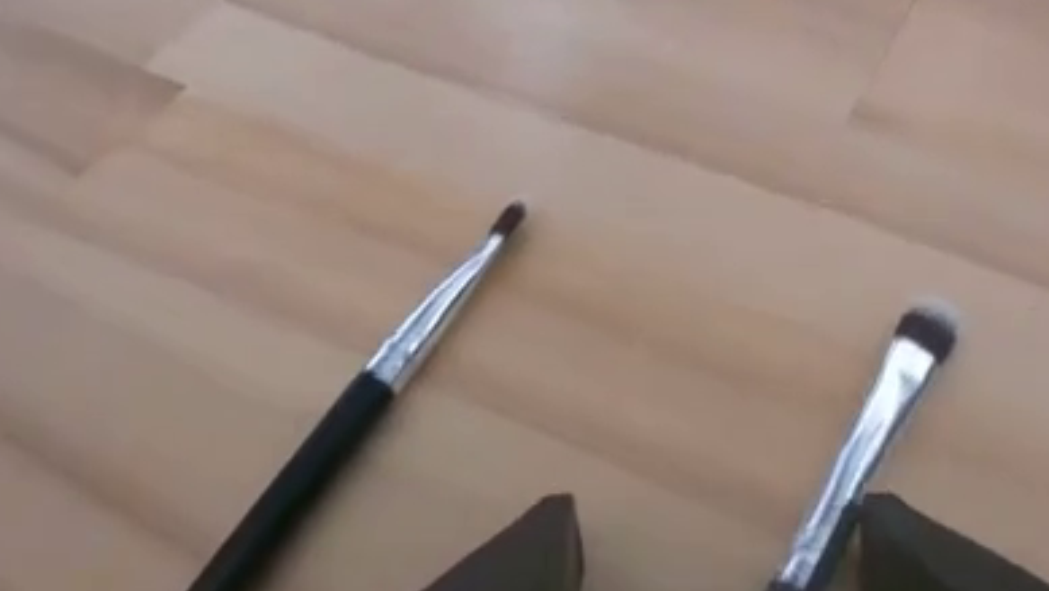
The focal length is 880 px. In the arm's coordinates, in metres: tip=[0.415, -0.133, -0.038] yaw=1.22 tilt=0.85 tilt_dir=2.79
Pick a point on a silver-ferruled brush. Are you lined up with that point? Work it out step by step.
Silver-ferruled brush: pixel (823, 530)
Spot straight below the gripper: (724, 540)
Offset right in the picture ≈ 0.007 m
Offset up in the picture ≈ -0.008 m
Picture right, in the arm's axes = (cos(yaw), sin(yaw)) = (cos(1.22), sin(1.22)) = (0.344, 0.939)
Picture up, in the arm's axes = (-sin(yaw), cos(yaw)) = (-0.939, 0.344)
Move = offset right × picture right + offset up × picture up = 0.007 × (0.344, 0.939) + (-0.008) × (-0.939, 0.344) = (0.010, 0.004) m
New position = tip + move = (0.415, -0.133) + (0.010, 0.004) = (0.425, -0.129) m
Length of the move = √(0.010² + 0.004²) = 0.011 m
Lined up (within 0.02 m)? 0.011 < 0.02, so yes
